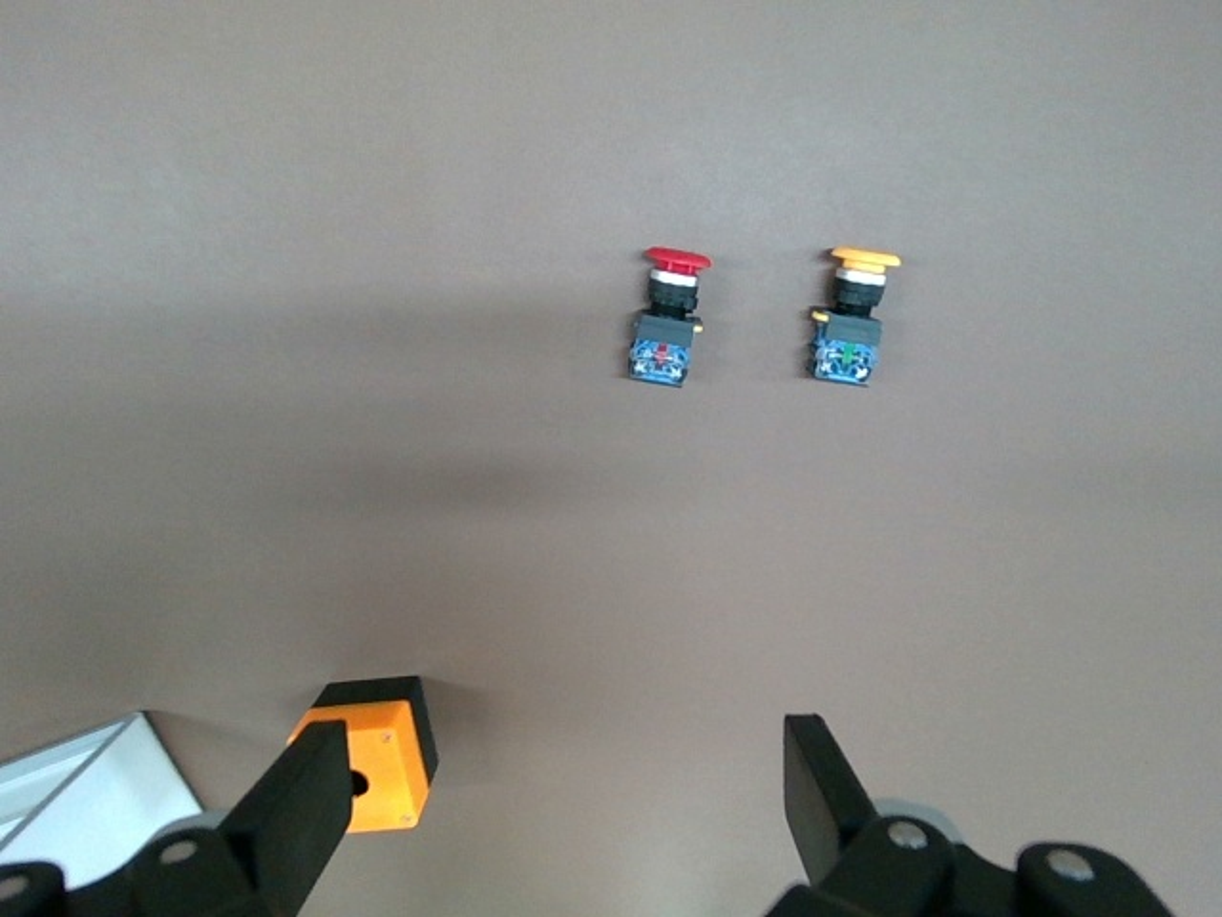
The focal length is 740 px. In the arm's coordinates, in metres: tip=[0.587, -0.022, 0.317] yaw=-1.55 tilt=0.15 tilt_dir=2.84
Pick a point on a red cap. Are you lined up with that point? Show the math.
Red cap: pixel (676, 262)
Spot straight below the gripper: (616, 425)
Error right in the image ≈ 0.036 m
Error up in the image ≈ 0.101 m
Image right, in the arm's axes = (cos(yaw), sin(yaw)) = (cos(-1.55), sin(-1.55)) = (0.021, -1.000)
Image up, in the arm's axes = (-sin(yaw), cos(yaw)) = (1.000, 0.021)
Move = error right × image right + error up × image up = 0.036 × (0.021, -1.000) + 0.101 × (1.000, 0.021) = (0.102, -0.034) m
Goal = tip + move = (0.587, -0.022) + (0.102, -0.034) = (0.689, -0.056) m
Distance to move = √(0.102² + (-0.034)²) = 0.108 m
Lined up (within 0.02 m)? 0.108 ≥ 0.02, so no
